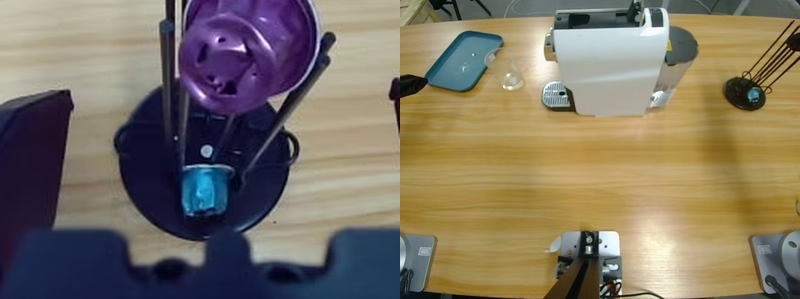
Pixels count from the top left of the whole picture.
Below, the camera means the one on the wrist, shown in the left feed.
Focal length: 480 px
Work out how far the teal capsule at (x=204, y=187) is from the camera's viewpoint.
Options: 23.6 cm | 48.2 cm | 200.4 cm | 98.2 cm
23.6 cm

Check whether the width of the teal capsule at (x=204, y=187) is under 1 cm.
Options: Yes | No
No

